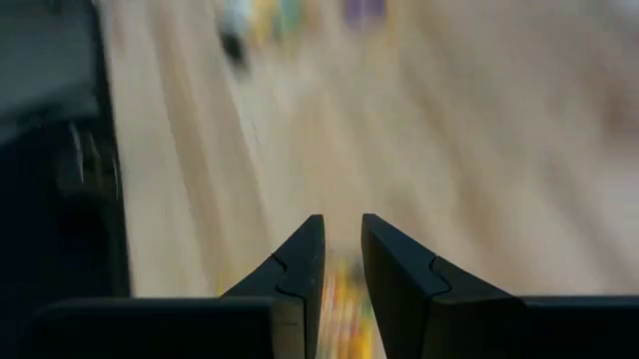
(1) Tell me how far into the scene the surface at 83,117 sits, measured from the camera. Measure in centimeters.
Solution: 38.3 cm
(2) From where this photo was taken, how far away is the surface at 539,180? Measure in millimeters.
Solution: 295 mm
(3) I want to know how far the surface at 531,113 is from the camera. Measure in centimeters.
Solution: 31.7 cm
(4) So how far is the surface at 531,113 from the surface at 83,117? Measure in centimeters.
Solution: 49.4 cm
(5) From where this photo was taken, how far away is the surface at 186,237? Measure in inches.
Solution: 12.8 in
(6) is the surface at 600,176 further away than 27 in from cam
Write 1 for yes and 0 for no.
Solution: 0
